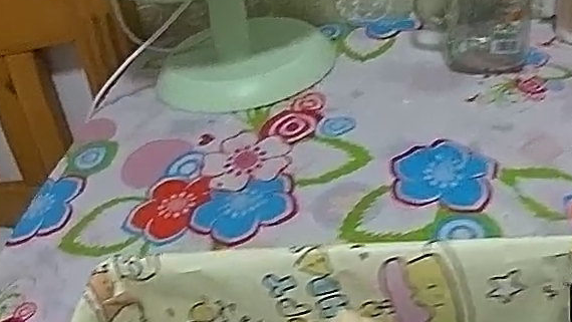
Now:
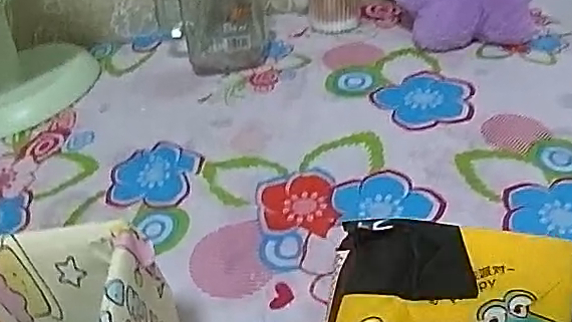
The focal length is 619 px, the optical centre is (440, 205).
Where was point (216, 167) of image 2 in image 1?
[515, 174]
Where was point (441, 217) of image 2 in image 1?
out of view
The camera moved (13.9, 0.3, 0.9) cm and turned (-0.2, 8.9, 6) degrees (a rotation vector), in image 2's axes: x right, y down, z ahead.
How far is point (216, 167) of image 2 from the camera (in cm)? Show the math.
Match in image 1: (515, 174)
Lens distortion: too large to triangulate
Depth by eye ~ 41.6 cm
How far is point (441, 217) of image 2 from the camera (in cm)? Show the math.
Match in image 1: out of view, so can't triangulate
Depth by eye ~ 37.6 cm
